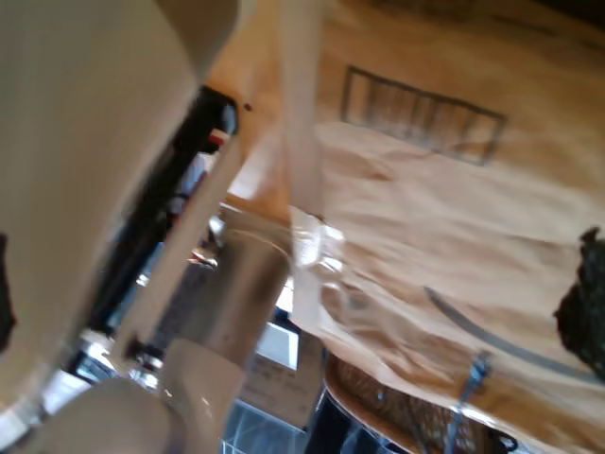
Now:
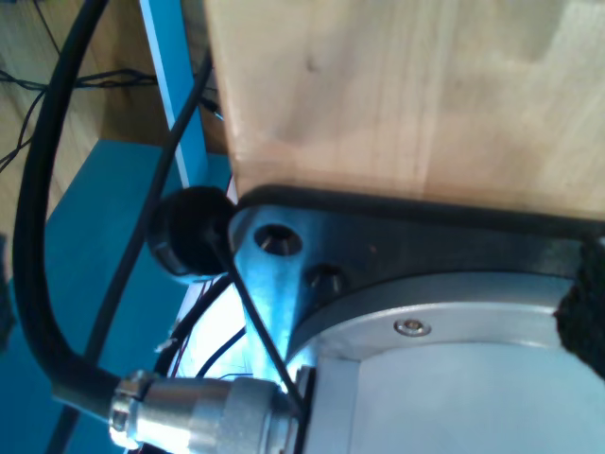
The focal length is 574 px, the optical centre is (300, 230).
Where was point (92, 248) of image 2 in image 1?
out of view
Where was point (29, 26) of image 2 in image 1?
out of view
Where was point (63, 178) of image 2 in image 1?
out of view
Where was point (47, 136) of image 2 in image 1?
out of view
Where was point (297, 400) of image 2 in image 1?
moved
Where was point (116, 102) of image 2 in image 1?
out of view
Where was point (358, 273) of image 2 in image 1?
moved
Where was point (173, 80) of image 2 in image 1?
out of view
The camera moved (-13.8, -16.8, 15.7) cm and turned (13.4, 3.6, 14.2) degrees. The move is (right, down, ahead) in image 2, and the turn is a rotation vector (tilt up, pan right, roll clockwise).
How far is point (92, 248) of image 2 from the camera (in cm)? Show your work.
Same point in image 1: out of view, so can't triangulate
Estimated depth ~ 117.8 cm
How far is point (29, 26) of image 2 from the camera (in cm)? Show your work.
Same point in image 1: out of view, so can't triangulate
Estimated depth ~ 107.6 cm
